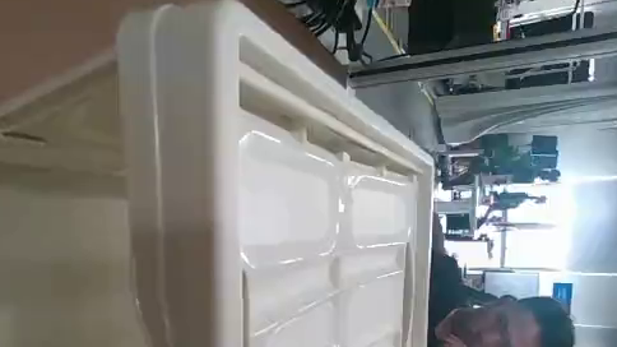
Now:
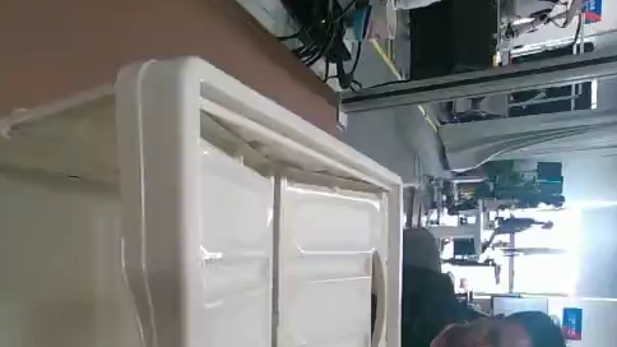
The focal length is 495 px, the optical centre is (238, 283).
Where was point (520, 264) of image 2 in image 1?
[513, 239]
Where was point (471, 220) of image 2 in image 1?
[465, 194]
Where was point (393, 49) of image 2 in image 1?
[391, 19]
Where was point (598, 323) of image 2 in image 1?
[588, 298]
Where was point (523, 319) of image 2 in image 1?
[532, 306]
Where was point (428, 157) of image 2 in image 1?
[424, 130]
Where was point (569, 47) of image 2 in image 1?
[568, 17]
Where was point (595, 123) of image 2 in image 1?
[592, 96]
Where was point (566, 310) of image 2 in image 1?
[556, 285]
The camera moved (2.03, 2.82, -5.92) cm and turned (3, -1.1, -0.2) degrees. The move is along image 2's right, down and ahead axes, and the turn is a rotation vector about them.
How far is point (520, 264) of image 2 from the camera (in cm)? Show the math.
In image 1: (513, 239)
Lens distortion: small
With the camera's turn undone = (513, 239) rotated by (-3, 1.1, 0.2) degrees = (525, 266)
Disparity in x = 525 - 520 = 5 px, too small to triangulate
Estimated depth ≈ 627.1 cm
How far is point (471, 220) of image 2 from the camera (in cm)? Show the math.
In image 1: (465, 194)
Lens distortion: small
With the camera's turn undone = (465, 194) rotated by (-3, 1.1, 0.2) degrees = (475, 221)
Disparity in x = 475 - 471 = 4 px, too small to triangulate
Estimated depth ≈ 614.1 cm
